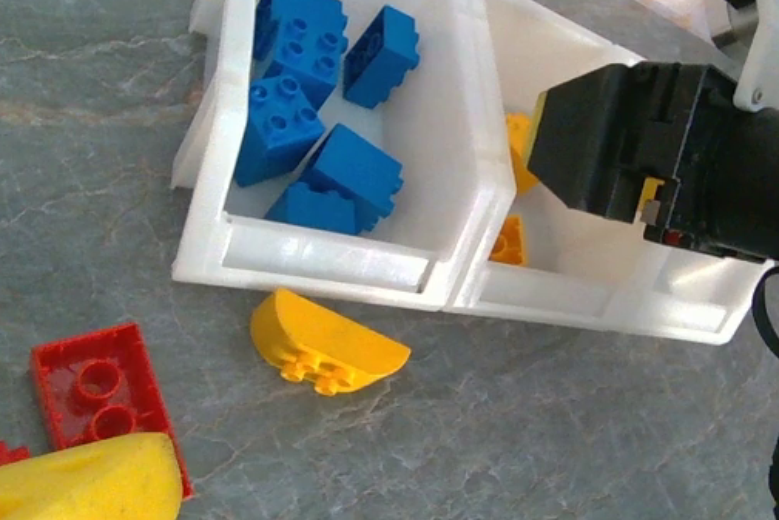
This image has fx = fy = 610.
On the screen, to get to the red lego @ (94, 378), which vertical direction does the blue lego @ (383, 54) need to take? Answer: down
In the wrist camera image, does the red lego @ (94, 378) need to be moved right or left to be at the blue lego @ (383, 54)? Answer: right
i need to know: does the red lego @ (94, 378) go farther from the camera or closer to the camera when it's moved to the blue lego @ (383, 54)? Answer: farther
